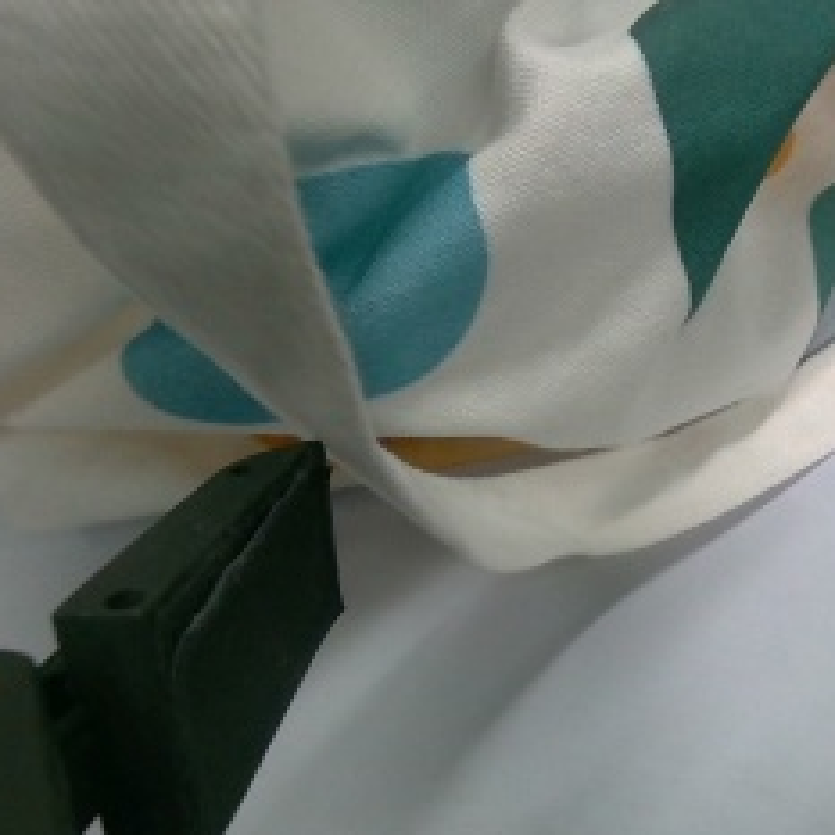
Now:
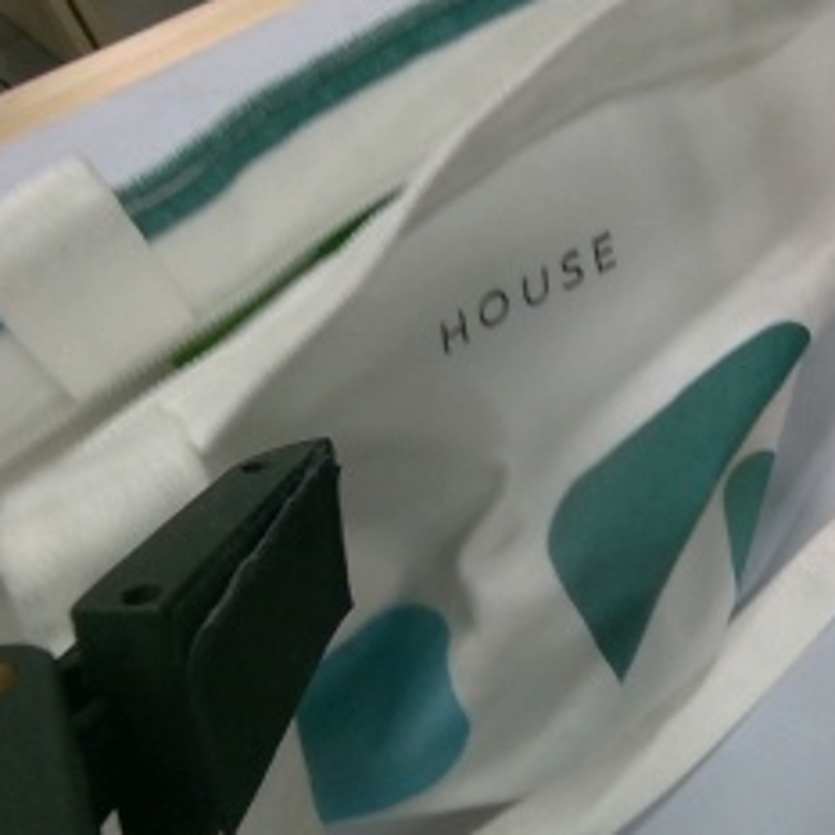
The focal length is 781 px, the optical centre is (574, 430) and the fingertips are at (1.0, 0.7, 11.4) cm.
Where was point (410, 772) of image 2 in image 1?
[394, 331]
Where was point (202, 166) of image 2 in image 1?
out of view
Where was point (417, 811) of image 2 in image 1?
[393, 422]
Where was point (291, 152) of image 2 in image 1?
out of view
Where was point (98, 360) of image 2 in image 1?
out of view
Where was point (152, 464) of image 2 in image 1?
out of view
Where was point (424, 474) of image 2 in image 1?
out of view
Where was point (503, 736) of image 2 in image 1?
[527, 328]
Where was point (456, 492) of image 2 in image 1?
out of view
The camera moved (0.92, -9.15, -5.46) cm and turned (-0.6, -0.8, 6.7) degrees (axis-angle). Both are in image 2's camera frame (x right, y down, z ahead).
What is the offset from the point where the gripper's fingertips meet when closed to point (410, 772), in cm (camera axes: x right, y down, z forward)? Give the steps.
Same point in image 1: (394, 331)
Lens distortion: small
Corrected for the turn = (394, 331) rotated by (0.6, 0.8, -6.7) degrees = (394, 344)
Shift in y = 344 − 772 = -428 px
Pixels from centre = 344 − 430 = -86 px
Depth = (focal length × move down − pixels from centre × move ahead) ÷ shift = (781 × (-9.15) − (-86) × (-5.46)) ÷ (-428) = (-7146.15 − 469.56) ÷ (-428) = -7615.71 ÷ (-428) = 17.8 cm
Right of the camera = (x − centre x) × depth ÷ focal length = (410 − 574) × 17.8 ÷ 781 = -3.7 cm
Down from the camera = (y − centre y) × depth ÷ focal length = (772 − 430) × 17.8 ÷ 781 = 7.8 cm
Offset = (right, down, depth) − fingertips = (-3.7, 7.8, 17.8) − (1.0, 0.7, 11.4) = (-4.7, 7.1, 6.4) cm
Between the fingers? no
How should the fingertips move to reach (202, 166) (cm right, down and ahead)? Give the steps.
Same point in image 1: out of view, so can't triangulate
Depth ≈ 12.8 cm
Right of the camera = (x − centre x) × depth ÷ focal length = (202 − 574) × 12.8 ÷ 781 = -6.1 cm
Down from the camera = (y − centre y) × depth ÷ focal length = (166 − 430) × 12.8 ÷ 781 = -4.3 cm
Offset = (right, down, depth) − fingertips = (-6.1, -4.3, 12.8) − (1.0, 0.7, 11.4) = (-7.1, -5.0, 1.4) cm
Between the fingers? no
